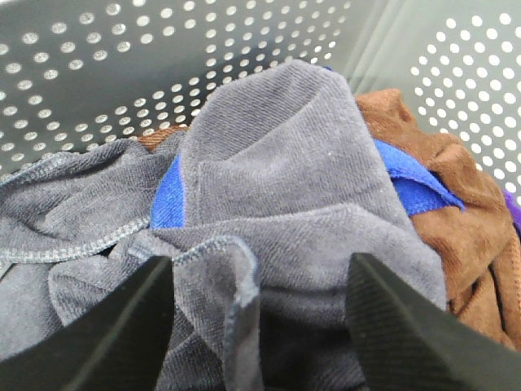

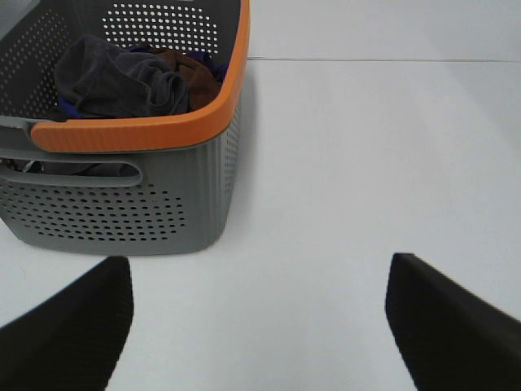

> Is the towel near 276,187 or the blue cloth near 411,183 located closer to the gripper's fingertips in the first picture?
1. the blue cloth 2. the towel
2
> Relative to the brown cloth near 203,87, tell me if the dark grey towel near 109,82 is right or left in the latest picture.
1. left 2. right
1
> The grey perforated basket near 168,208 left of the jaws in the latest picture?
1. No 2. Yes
2
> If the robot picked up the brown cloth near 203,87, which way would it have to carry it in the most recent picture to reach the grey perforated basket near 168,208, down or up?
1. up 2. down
2
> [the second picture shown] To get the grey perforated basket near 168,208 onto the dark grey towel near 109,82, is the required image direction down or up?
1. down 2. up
2
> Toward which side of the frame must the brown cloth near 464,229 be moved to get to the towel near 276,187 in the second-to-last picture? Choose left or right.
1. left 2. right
1
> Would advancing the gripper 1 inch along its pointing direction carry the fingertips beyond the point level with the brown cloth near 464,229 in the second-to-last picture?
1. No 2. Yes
1
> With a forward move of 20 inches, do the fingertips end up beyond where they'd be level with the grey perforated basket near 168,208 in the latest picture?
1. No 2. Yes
2
